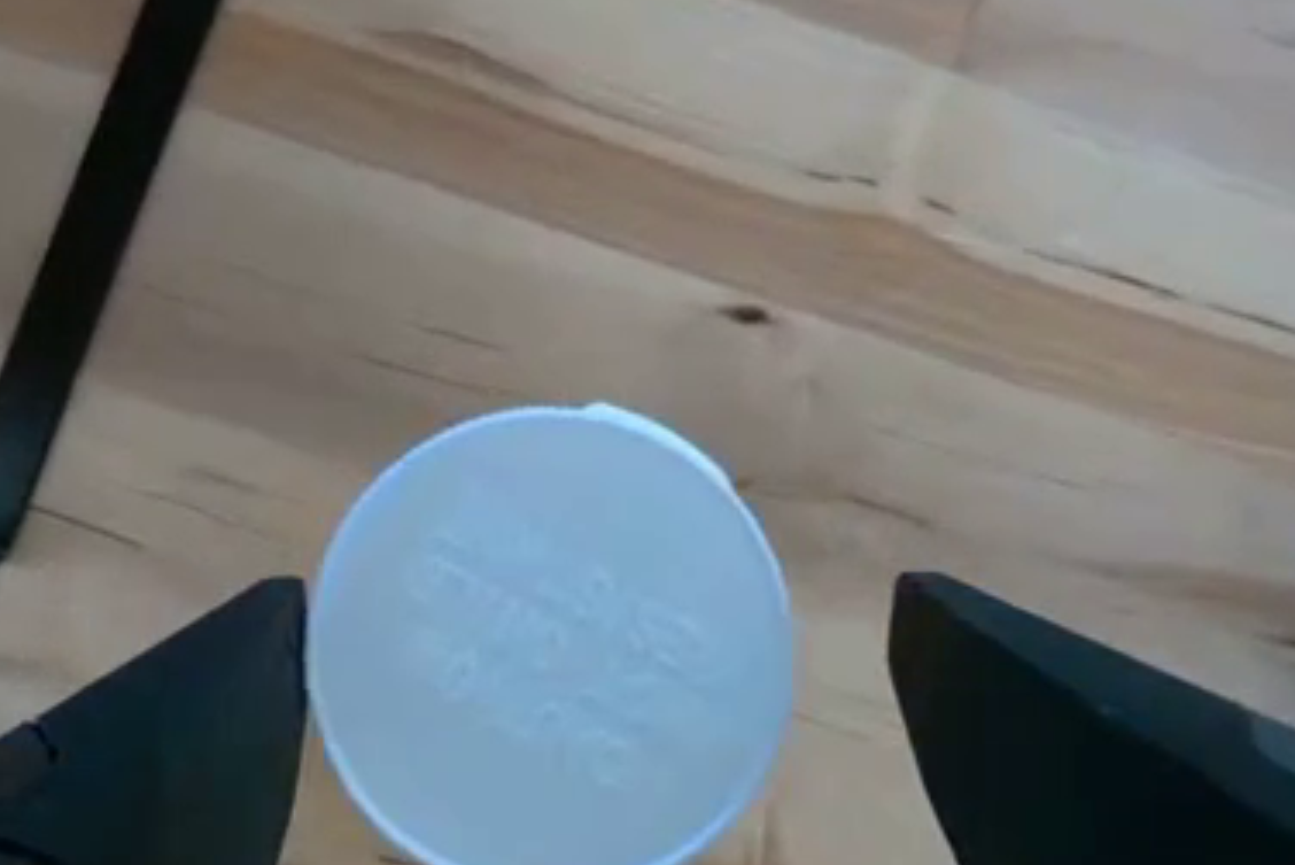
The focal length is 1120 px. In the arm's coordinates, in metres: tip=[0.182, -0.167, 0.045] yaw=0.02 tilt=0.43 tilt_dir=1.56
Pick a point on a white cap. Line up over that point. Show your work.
White cap: pixel (552, 653)
Spot straight below the gripper: (617, 622)
Error right in the image ≈ -0.007 m
Error up in the image ≈ -0.001 m
Image right, in the arm's axes = (cos(yaw), sin(yaw)) = (cos(0.02), sin(0.02)) = (1.000, 0.020)
Image up, in the arm's axes = (-sin(yaw), cos(yaw)) = (-0.020, 1.000)
Move = error right · image right + error up · image up = -0.007 · (1.000, 0.020) + (-0.001) · (-0.020, 1.000) = (-0.007, -0.001) m
New position = tip + move = (0.182, -0.167) + (-0.007, -0.001) = (0.175, -0.168) m
Length of the move = √((-0.007)² + (-0.001)²) = 0.007 m
Lined up before moving (within 0.02 m)? 0.007 < 0.02, so yes
